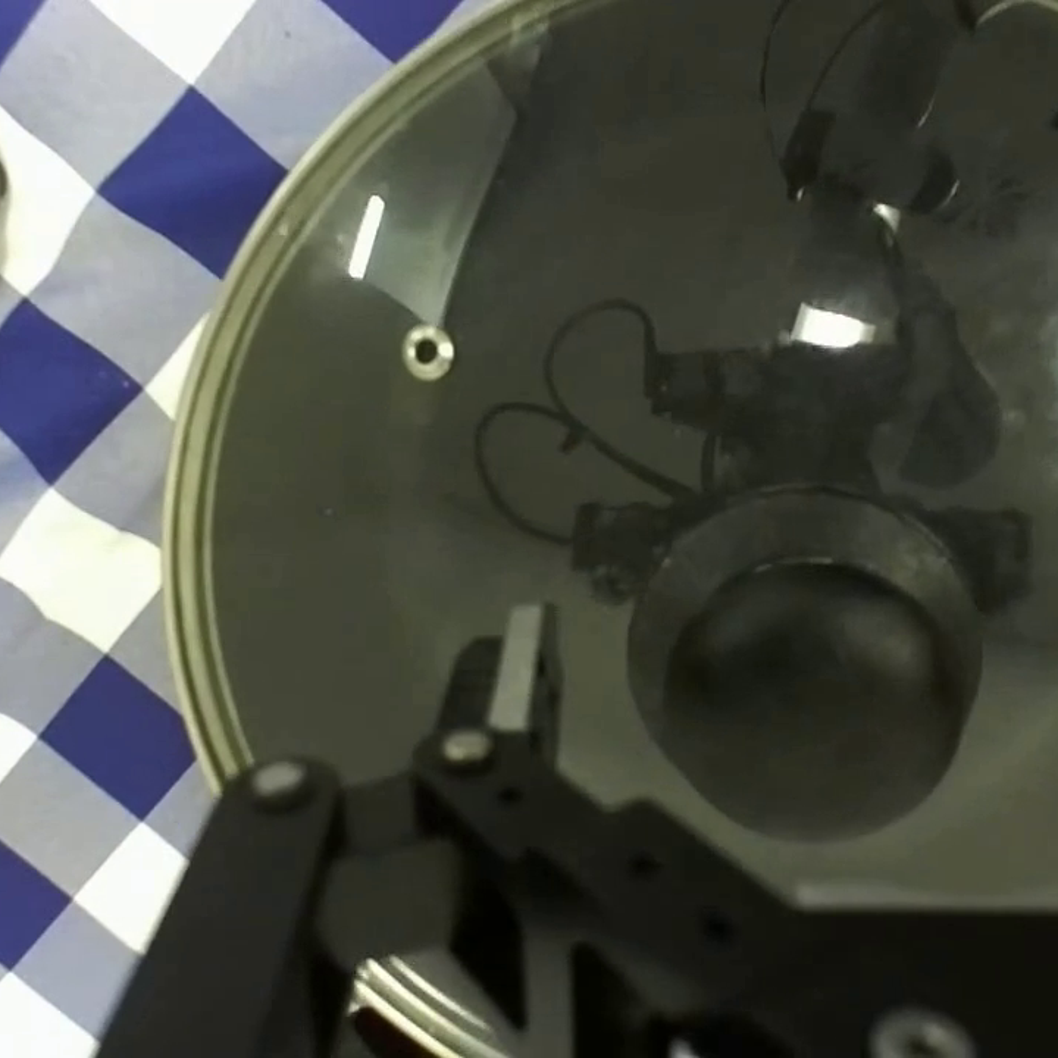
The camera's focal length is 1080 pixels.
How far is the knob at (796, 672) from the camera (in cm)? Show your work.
True span ~ 5.6 cm
Opposite edges: (746, 826), (856, 495)
Span in the image = sqrt((856 - 746)**2 + (826 - 495)**2) = 349 px
Depth = focal length * true span / span in the image = 1080 * 5.6 / 349 = 17.3 cm
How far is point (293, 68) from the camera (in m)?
0.29
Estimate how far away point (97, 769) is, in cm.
35.0
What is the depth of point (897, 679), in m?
0.17
